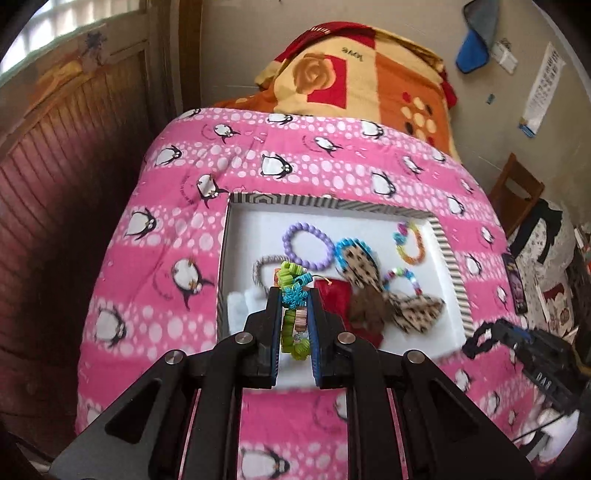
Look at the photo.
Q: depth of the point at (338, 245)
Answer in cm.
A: roughly 29.8 cm
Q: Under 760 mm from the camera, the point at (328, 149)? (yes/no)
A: yes
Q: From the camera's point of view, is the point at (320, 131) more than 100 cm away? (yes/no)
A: no
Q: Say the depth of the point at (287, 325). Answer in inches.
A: roughly 4.5 in
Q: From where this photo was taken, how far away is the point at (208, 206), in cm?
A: roughly 30.0 cm
